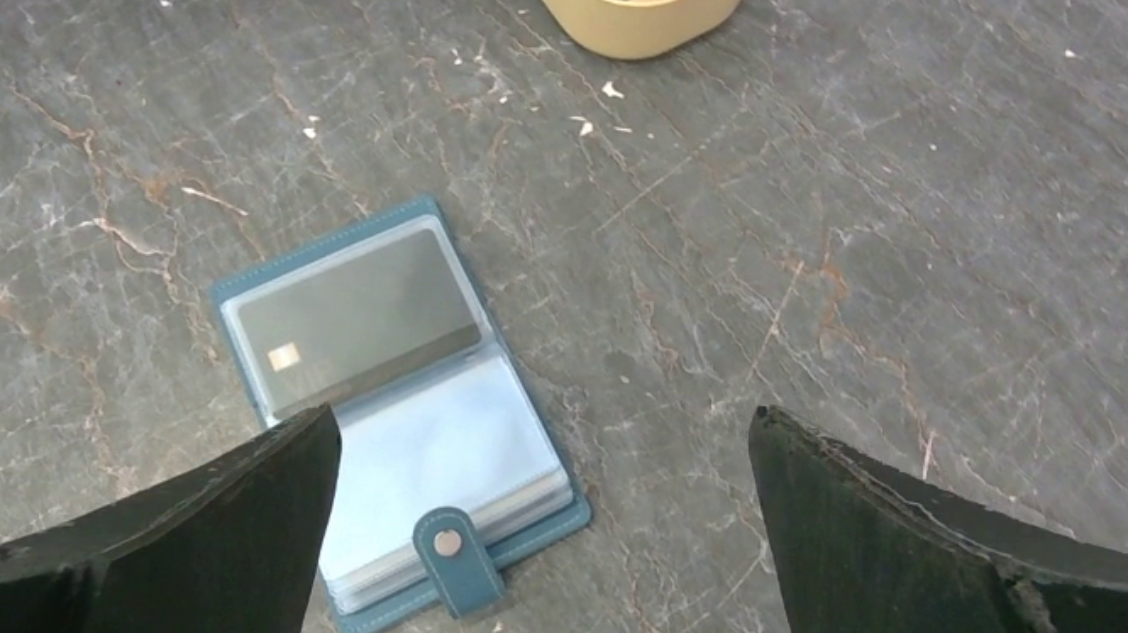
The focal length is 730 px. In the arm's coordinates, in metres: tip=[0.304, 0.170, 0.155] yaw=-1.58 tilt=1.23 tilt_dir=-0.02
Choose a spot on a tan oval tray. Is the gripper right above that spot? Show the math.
Tan oval tray: pixel (630, 31)
Going straight down, the gripper lands at: (529, 503)
Error right in the image ≈ 0.043 m
Error up in the image ≈ 0.209 m
Image right, in the arm's axes = (cos(yaw), sin(yaw)) = (cos(-1.58), sin(-1.58)) = (-0.009, -1.000)
Image up, in the arm's axes = (-sin(yaw), cos(yaw)) = (1.000, -0.009)
Move = error right × image right + error up × image up = 0.043 × (-0.009, -1.000) + 0.209 × (1.000, -0.009) = (0.209, -0.045) m
New position = tip + move = (0.304, 0.170) + (0.209, -0.045) = (0.513, 0.125) m
Length of the move = √(0.209² + (-0.045)²) = 0.214 m
Lined up (within 0.02 m)? 0.214 ≥ 0.02, so no
